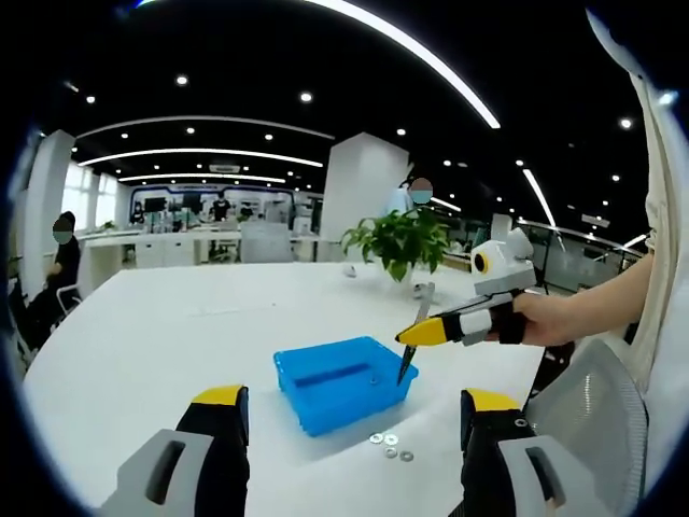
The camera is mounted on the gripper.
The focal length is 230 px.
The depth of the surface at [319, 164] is 464 cm.
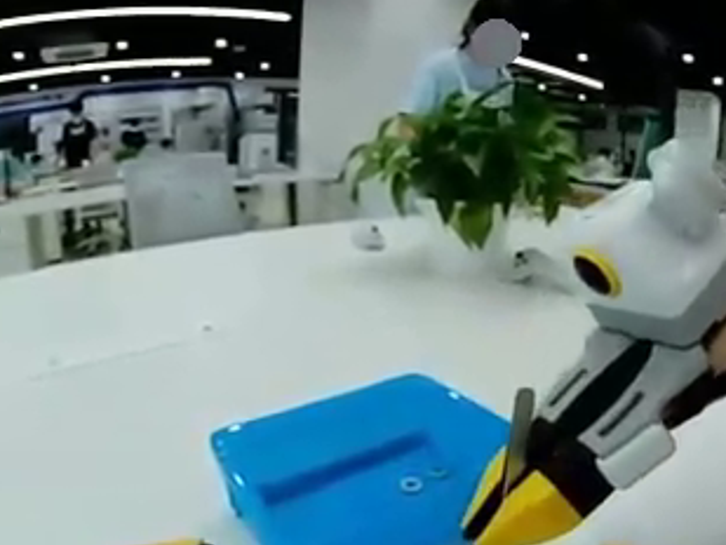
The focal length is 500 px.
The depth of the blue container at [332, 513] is 29 cm.
